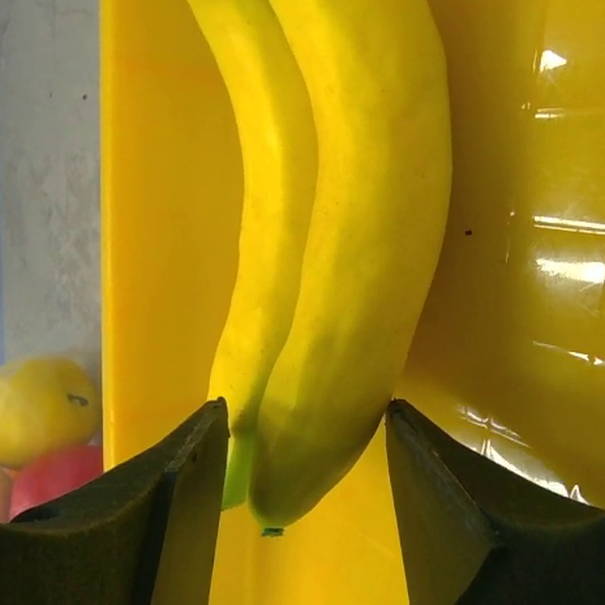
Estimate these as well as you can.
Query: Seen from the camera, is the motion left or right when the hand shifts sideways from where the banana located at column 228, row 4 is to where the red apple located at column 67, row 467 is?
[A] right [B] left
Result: B
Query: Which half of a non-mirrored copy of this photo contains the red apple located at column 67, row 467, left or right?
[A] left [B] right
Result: A
